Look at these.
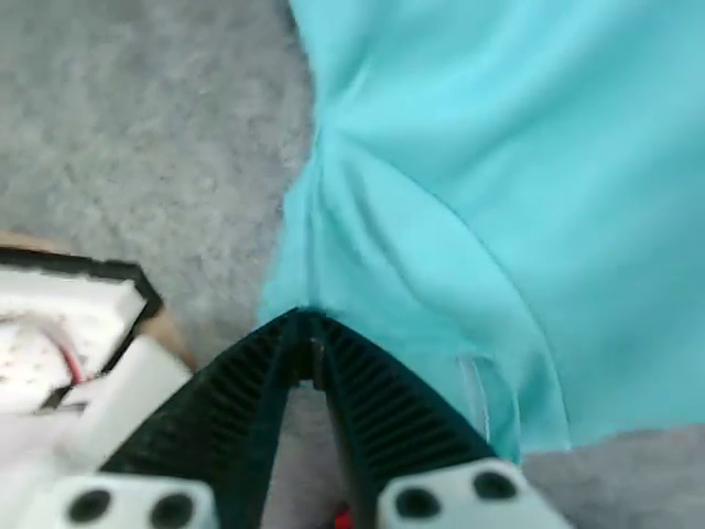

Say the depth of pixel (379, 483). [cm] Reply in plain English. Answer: About 8.0 centimeters from the camera.
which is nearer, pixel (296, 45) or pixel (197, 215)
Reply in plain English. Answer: Going with pixel (296, 45).
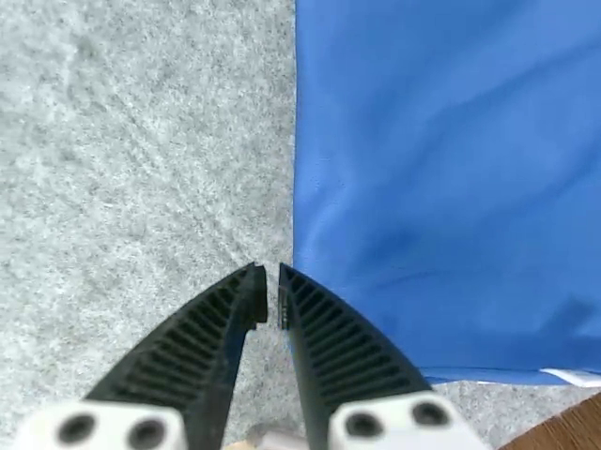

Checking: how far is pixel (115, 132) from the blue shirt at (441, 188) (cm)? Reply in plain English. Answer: They're about 13.8 centimeters apart.
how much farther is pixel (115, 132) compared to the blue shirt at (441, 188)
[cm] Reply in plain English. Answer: Looks like 2.9 centimeters.
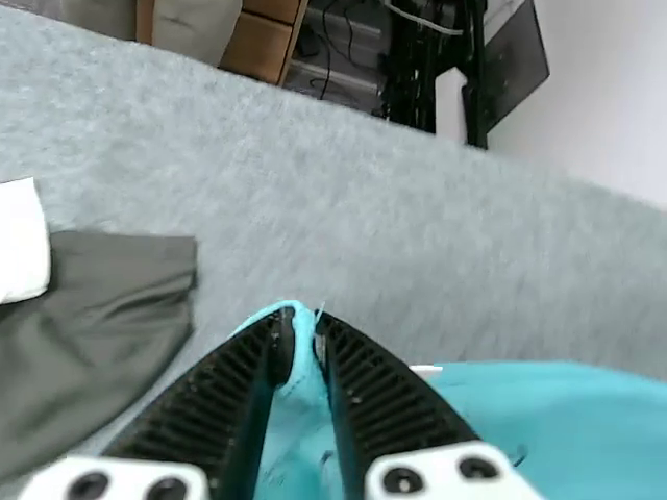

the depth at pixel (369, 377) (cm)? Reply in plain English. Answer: About 10.2 centimeters from the camera.
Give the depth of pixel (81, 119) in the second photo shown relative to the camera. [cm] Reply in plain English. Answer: It's 18.5 centimeters away.
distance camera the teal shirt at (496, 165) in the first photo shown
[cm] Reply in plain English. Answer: I'd estimate 13.7 centimeters.
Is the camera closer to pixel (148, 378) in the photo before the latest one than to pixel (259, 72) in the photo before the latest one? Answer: Yes
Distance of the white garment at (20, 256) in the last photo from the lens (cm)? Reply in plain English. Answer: It's about 34.8 centimeters away.
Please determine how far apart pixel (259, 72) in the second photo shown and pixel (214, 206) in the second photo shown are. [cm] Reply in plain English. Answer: roughly 6.3 centimeters
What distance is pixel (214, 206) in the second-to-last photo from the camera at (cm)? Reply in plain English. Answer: Maybe 19.6 centimeters.
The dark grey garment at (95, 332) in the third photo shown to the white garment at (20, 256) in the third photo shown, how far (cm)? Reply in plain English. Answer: approx 7.8 centimeters
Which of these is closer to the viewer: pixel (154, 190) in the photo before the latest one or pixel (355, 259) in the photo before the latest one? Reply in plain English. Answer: Pixel (355, 259) in the photo before the latest one is closer to the camera.
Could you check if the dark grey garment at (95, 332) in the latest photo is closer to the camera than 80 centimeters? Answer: Yes
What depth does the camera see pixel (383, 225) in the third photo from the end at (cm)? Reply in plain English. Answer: The depth is 14.1 centimeters.
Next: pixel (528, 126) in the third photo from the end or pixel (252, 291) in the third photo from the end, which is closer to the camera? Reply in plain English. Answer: That's pixel (528, 126) in the third photo from the end.
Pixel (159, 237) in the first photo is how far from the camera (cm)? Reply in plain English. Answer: Depth: 15.8 centimeters.
